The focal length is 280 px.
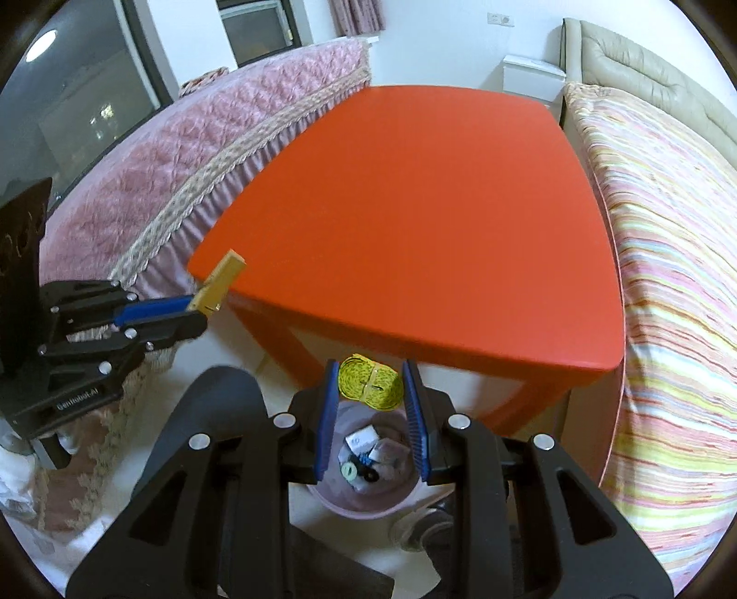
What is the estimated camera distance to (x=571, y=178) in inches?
12.33

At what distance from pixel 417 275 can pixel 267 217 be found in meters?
0.222

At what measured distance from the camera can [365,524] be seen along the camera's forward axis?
1.630 ft

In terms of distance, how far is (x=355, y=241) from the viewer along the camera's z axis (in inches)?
11.67

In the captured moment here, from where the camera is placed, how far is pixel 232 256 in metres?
0.152

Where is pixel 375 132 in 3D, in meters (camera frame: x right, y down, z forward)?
(0.014, -0.302, 0.451)

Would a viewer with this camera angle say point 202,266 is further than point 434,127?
No

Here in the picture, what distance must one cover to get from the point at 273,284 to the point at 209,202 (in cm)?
26.7

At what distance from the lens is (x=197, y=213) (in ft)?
1.312

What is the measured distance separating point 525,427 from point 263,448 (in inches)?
25.81

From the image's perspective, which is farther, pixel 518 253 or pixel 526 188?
pixel 526 188

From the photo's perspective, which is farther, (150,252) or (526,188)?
(150,252)

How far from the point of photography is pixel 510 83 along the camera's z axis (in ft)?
3.440

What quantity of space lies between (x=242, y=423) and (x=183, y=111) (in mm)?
481

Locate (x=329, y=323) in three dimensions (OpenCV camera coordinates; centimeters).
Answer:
(-3.5, 2.2, 25.5)

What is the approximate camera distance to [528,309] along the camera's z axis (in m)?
0.220

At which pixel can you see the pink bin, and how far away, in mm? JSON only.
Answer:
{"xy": [364, 500], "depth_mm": 470}

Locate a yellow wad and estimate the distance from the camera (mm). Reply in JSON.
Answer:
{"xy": [369, 381], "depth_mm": 114}

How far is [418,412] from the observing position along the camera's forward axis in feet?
0.281
